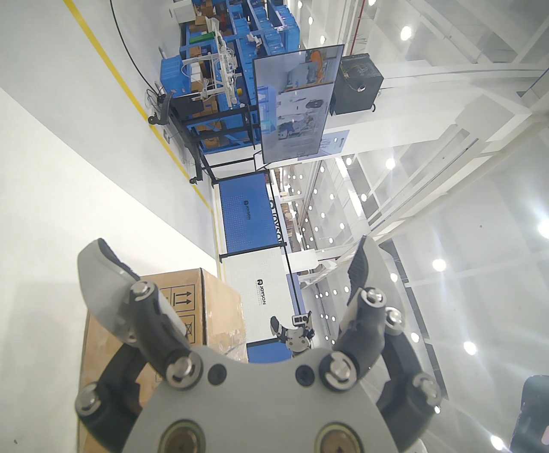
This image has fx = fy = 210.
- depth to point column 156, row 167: 1.8 m.
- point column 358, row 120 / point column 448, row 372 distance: 5.8 m.
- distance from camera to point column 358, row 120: 3.1 m.
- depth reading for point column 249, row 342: 2.9 m.
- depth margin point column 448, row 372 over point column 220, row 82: 1.9 m.
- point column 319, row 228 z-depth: 6.7 m.
